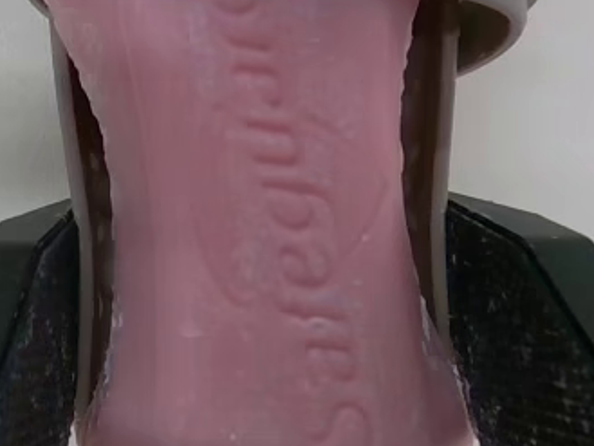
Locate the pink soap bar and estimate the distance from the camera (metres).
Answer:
[260, 333], 0.078 metres

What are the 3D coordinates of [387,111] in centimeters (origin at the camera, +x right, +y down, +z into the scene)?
(1.0, -1.3, 8.0)

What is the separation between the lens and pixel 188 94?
71 millimetres

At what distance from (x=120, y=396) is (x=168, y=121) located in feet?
0.11

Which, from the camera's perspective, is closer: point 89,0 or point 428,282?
point 89,0

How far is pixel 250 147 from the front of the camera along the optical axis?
7.4cm

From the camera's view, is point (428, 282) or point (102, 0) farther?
point (428, 282)

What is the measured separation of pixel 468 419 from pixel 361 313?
0.95 inches

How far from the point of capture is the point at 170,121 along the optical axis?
0.07 metres

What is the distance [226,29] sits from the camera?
70mm

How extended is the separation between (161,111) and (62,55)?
1.9cm

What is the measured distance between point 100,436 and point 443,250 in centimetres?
4.9

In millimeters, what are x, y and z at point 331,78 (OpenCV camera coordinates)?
(4, -15, 76)

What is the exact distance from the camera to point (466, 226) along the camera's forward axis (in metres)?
0.09

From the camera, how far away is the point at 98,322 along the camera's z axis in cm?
8.9

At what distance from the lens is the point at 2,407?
61 millimetres

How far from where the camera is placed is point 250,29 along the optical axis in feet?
0.23
